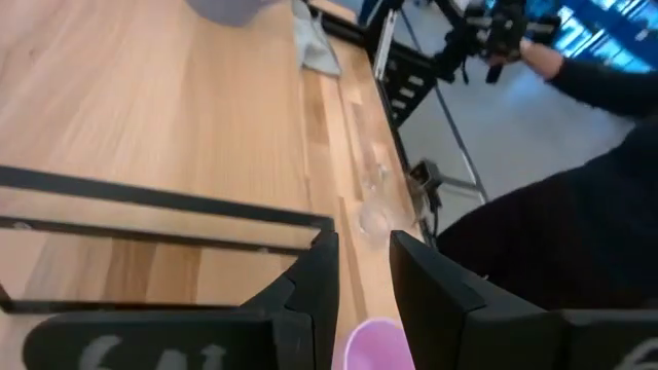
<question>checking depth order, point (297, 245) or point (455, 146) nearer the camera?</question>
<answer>Point (297, 245).</answer>
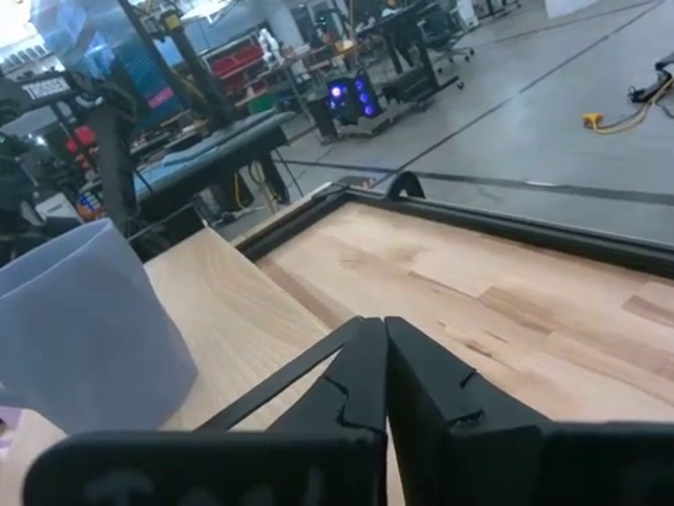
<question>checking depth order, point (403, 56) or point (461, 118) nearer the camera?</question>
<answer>Point (461, 118).</answer>
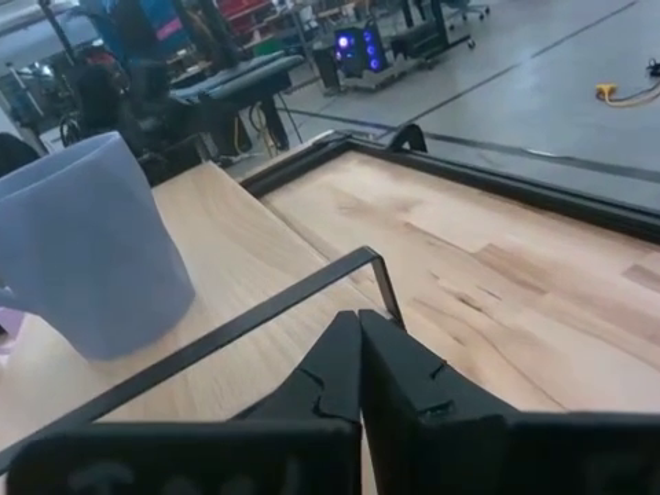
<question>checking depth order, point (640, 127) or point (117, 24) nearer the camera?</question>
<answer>Point (117, 24).</answer>
